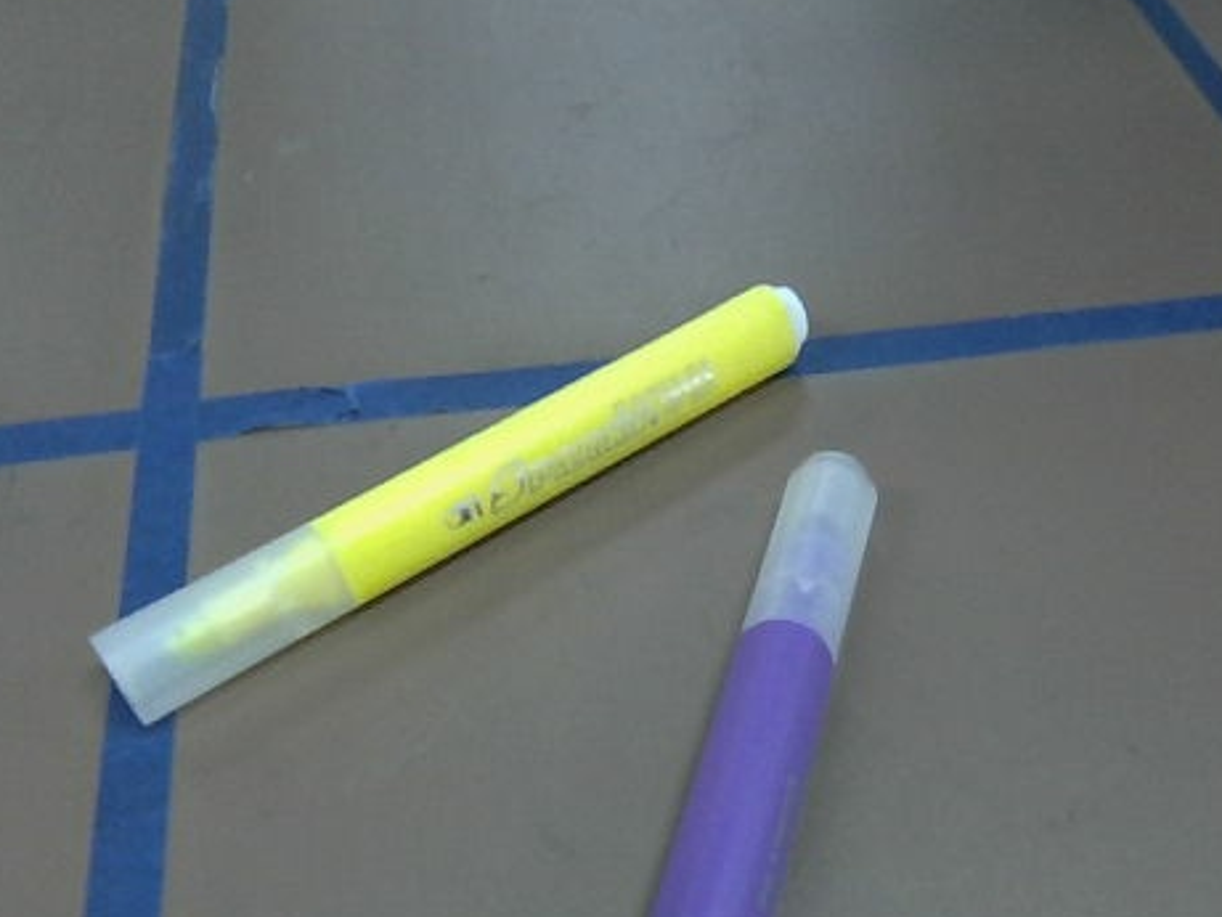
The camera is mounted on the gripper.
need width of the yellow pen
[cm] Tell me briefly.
Around 1.4 cm, I'd say.
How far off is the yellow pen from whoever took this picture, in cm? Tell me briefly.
18.2 cm.
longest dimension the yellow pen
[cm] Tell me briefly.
I'd say 12.9 cm.
